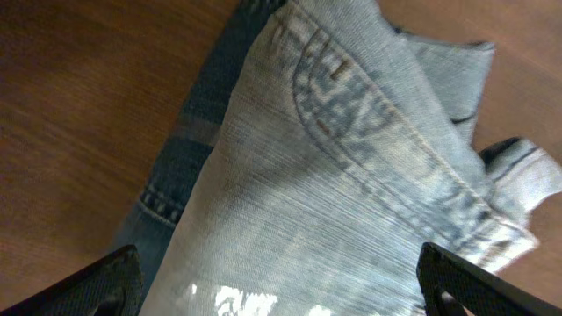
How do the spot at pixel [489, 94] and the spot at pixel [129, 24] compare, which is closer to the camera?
The closer one is the spot at pixel [129, 24].

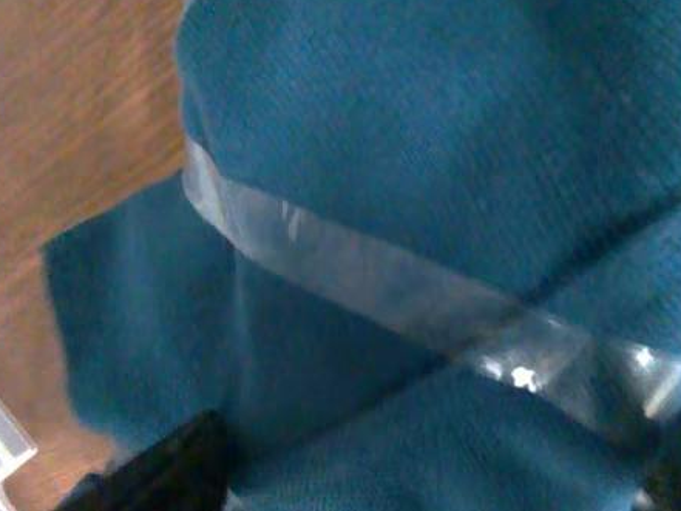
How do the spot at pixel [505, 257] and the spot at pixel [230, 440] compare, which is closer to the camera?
The closer one is the spot at pixel [505, 257].

